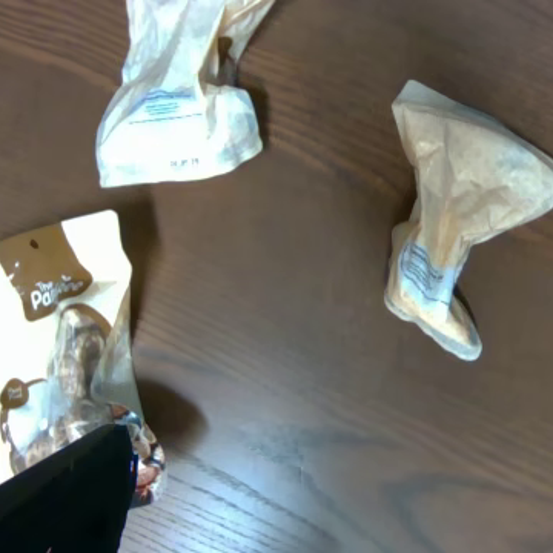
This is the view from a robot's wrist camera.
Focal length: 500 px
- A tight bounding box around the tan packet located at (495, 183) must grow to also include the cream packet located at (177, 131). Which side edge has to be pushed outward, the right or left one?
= left
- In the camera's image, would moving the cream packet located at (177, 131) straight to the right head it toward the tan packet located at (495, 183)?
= yes
